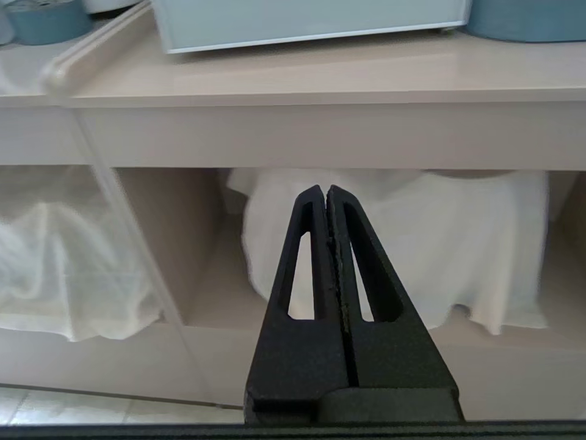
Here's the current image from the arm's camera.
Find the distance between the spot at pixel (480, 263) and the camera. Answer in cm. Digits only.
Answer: 68.0
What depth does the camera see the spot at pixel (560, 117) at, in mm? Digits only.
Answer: 412
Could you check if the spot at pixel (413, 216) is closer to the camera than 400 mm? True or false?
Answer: False
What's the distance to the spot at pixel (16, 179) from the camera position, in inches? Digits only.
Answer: 32.9
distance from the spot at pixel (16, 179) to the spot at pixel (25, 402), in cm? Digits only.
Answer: 67.5
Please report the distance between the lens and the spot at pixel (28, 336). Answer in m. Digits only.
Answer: 0.899
